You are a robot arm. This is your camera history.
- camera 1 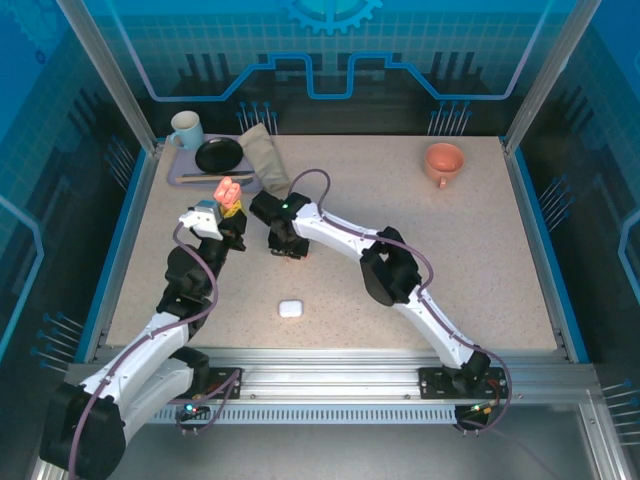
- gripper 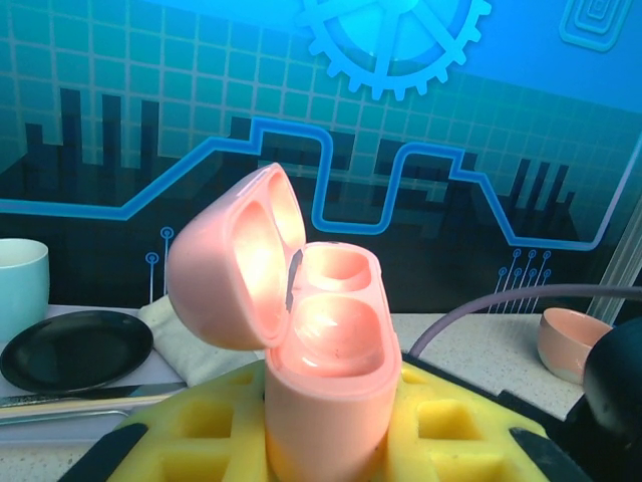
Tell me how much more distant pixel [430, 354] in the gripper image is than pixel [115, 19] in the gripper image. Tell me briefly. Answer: Estimated 151 mm.
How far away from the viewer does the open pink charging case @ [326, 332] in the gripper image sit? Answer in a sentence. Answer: It's 69 mm away.
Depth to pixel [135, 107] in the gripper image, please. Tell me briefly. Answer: Roughly 475 mm from the viewpoint.
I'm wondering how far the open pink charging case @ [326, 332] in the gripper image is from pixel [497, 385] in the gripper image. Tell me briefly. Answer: Roughly 572 mm.
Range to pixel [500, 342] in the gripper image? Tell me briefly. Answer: Depth: 658 mm.
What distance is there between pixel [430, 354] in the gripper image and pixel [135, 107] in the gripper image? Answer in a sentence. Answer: It comes to 529 mm.
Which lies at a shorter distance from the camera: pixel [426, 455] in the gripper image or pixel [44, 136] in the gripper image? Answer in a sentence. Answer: Pixel [426, 455] in the gripper image is closest.
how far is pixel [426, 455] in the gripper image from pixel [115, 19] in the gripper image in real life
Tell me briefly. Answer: Looks like 535 mm.
